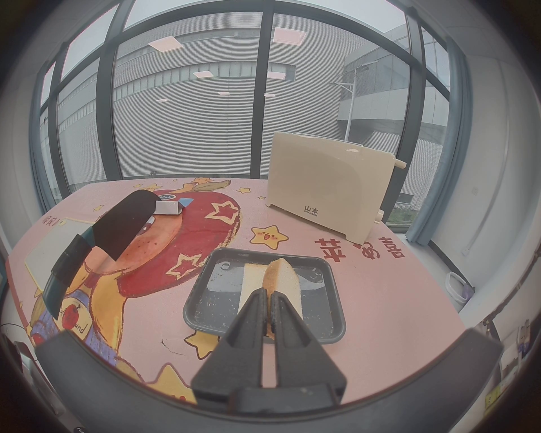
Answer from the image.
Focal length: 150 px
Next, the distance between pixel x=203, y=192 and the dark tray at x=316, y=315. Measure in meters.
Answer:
0.382 m
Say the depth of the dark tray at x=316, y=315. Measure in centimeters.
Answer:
13.5 cm
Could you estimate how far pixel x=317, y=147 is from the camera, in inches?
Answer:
8.8 in
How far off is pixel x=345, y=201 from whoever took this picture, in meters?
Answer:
0.230 m
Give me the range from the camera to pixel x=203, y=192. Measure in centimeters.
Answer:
38.4 cm
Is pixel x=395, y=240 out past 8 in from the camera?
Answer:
yes
